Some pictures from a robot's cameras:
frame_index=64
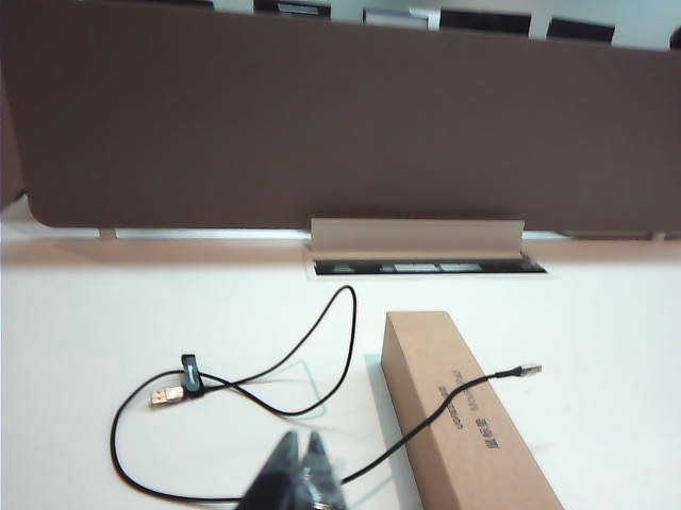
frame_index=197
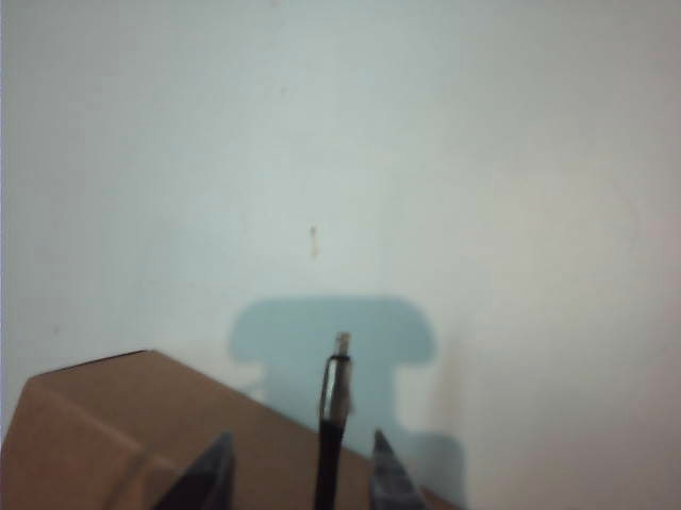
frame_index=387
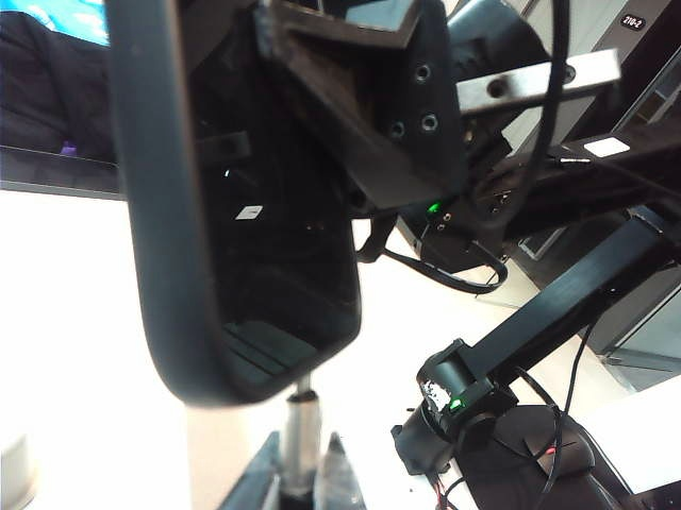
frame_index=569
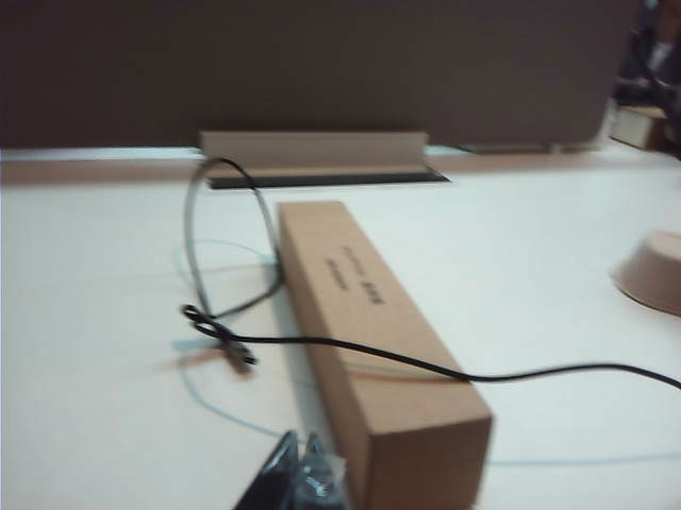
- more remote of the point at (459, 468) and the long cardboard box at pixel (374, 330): The long cardboard box at pixel (374, 330)
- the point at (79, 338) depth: 0.368 m
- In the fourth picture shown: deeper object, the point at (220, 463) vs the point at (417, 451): The point at (220, 463)
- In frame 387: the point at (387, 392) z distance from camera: 0.616 m
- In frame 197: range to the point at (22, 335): 0.246 m
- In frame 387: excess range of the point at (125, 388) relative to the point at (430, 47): 0.294 m
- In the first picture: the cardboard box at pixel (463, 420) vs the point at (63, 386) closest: The cardboard box at pixel (463, 420)
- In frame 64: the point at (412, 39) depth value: 0.696 m
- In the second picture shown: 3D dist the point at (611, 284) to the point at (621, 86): 0.076 m
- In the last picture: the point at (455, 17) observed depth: 0.770 m
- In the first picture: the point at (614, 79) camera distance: 0.773 m
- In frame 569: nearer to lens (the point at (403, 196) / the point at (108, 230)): The point at (108, 230)
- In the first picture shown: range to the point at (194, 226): 0.776 m
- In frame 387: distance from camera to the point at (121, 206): 0.639 m
